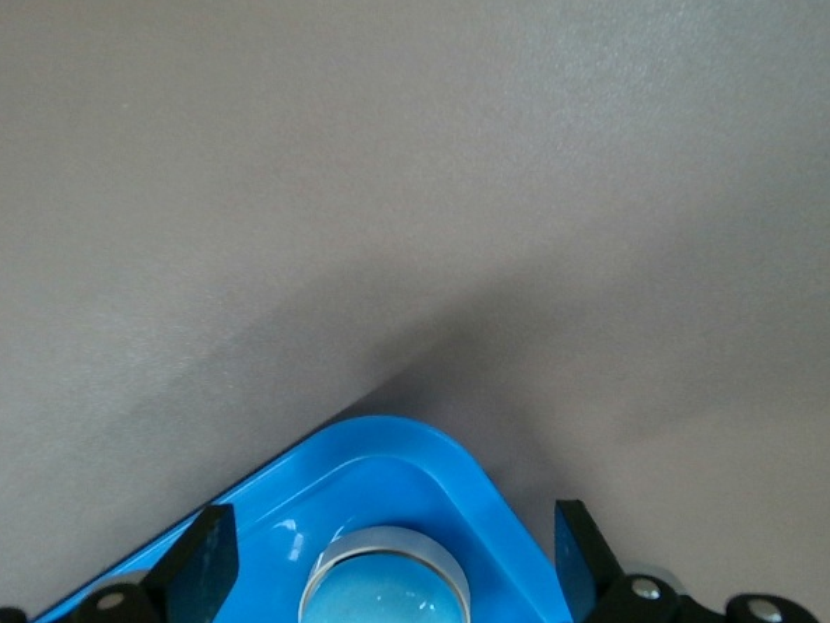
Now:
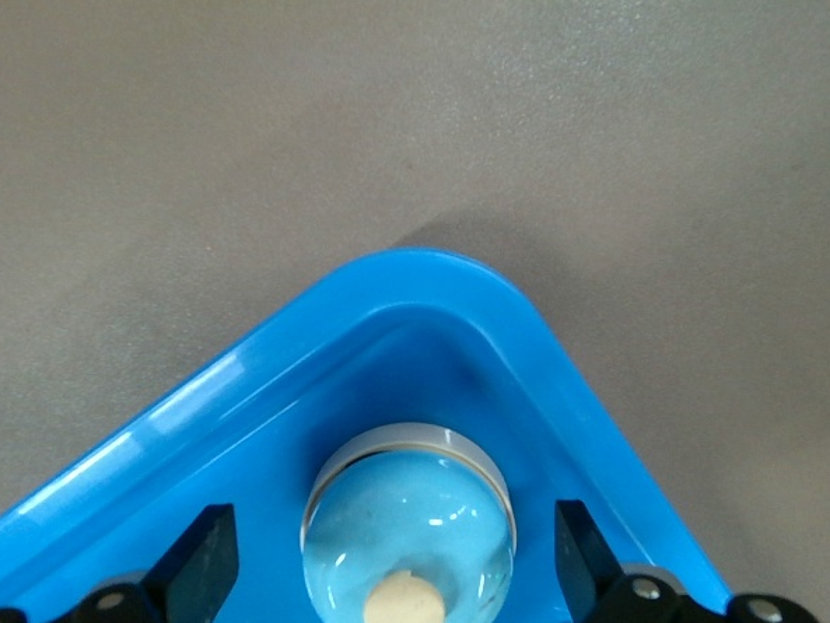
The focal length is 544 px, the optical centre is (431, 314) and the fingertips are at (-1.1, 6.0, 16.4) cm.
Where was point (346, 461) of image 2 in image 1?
[339, 557]
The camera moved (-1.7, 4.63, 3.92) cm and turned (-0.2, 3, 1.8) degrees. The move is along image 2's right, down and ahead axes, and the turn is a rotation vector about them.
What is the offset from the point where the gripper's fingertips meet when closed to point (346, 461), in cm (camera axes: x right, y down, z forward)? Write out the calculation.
In image 1: (339, 557)
Lens distortion: small
With the camera's turn undone = (339, 557) rotated by (0.2, -3, -1.8) degrees = (317, 560)
Shift in y = 560 − 461 = 99 px
Pixels from centre = 560 − 314 = 246 px
Depth = (focal length × move down − pixels from centre × move ahead) ÷ shift = (544 × 4.63 − 246 × 3.92) ÷ 99 = (2518.72 − 964.32) ÷ 99 = 1554.4 ÷ 99 = 15.7 cm
Right of the camera = (x − centre x) × depth ÷ focal length = (346 − 431) × 15.7 ÷ 544 = -2.5 cm
Down from the camera = (y − centre y) × depth ÷ focal length = (461 − 314) × 15.7 ÷ 544 = 4.2 cm
Offset = (right, down, depth) − fingertips = (-2.5, 4.2, 15.7) − (-1.1, 6.0, 16.4) = (-1.4, -1.8, -0.7) cm
Between the fingers? maybe
